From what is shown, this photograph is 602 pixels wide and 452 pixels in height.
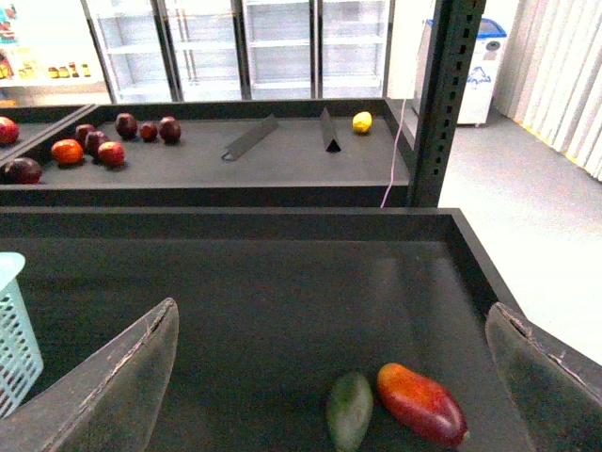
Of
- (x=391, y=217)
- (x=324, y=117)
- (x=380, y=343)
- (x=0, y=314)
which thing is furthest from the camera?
(x=324, y=117)

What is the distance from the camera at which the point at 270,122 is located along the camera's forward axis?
4.725 feet

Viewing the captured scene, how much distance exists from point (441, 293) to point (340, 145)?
718mm

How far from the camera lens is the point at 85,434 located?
6.3 cm

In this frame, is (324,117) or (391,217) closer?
(391,217)

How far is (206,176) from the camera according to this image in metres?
1.098

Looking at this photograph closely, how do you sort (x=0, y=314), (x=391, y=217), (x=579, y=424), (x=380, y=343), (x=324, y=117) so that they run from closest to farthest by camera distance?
(x=579, y=424) < (x=0, y=314) < (x=380, y=343) < (x=391, y=217) < (x=324, y=117)

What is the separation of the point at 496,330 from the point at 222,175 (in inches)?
41.68

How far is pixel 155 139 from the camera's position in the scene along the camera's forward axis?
4.487 feet

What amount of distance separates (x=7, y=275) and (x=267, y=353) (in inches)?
14.11

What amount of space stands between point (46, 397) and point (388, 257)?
0.757 meters

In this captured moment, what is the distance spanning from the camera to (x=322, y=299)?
0.683 m

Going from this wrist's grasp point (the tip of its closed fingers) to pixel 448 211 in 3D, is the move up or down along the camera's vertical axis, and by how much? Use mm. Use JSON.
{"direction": "up", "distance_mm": 63}

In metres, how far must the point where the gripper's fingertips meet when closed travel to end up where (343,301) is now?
0.591

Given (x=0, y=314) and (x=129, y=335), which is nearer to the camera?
(x=129, y=335)

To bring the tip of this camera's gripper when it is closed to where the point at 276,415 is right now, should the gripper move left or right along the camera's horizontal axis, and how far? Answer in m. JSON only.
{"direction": "left", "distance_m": 0.041}

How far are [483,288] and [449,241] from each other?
18.1 centimetres

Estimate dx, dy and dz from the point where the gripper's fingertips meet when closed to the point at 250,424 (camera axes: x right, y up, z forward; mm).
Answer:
(-73, -228, 381)

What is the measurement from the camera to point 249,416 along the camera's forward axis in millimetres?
490

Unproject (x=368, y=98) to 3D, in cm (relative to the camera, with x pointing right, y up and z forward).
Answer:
(26.7, 52.7, 149.3)

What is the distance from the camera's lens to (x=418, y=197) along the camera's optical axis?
82.8 cm

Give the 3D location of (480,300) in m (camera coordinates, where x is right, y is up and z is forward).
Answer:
(0.305, -0.120, 0.636)

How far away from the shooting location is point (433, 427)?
0.442 meters

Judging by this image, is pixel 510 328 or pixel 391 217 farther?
pixel 391 217

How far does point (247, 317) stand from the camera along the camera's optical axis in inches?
25.45

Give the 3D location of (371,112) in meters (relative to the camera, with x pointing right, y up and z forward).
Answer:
(0.282, 0.477, 1.514)

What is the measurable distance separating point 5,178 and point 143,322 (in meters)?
1.297
